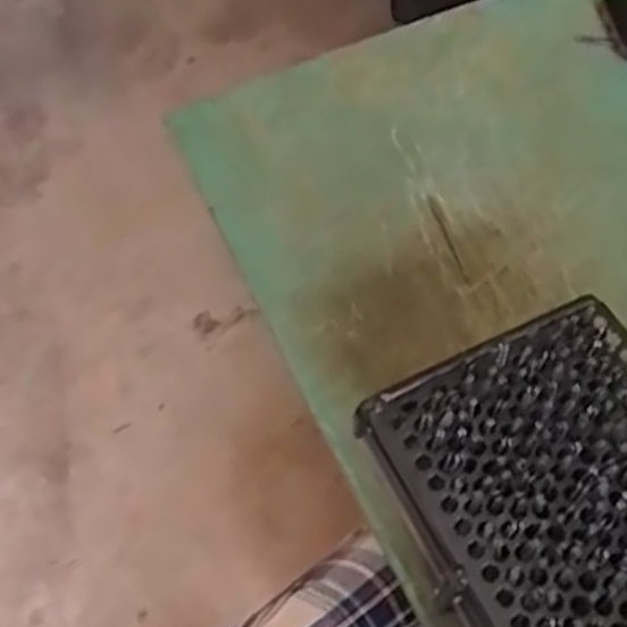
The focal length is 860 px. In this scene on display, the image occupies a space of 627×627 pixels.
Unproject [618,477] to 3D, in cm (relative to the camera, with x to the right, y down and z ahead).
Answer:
(14.1, 7.6, 39.4)

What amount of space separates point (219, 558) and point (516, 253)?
0.70 m

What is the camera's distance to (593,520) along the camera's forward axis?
386mm

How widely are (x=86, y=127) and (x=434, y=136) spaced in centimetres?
108.0

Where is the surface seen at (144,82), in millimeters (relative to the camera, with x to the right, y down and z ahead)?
(-310, -427, 1590)

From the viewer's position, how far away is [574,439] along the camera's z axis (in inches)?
16.00

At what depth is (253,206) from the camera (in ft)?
1.89

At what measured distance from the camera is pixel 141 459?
1.18 metres

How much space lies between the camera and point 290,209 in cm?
57.2

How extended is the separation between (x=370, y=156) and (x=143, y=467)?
2.311 feet

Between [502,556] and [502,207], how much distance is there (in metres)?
0.27

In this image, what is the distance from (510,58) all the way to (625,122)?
0.338ft

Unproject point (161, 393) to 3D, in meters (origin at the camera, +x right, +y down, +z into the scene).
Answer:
(-0.207, 0.109, 1.208)

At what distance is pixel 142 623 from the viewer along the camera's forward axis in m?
1.08

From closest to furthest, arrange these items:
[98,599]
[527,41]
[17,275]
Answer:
[527,41] < [98,599] < [17,275]

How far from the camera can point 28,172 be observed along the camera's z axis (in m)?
1.44

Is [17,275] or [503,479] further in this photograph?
[17,275]

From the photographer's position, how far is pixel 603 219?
57.7cm

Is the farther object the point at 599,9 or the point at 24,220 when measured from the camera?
the point at 24,220

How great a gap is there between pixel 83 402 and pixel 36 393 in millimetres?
93

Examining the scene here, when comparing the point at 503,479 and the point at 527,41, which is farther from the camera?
the point at 527,41

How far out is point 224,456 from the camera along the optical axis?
1171mm

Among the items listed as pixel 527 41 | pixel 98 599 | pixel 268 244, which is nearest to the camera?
pixel 268 244
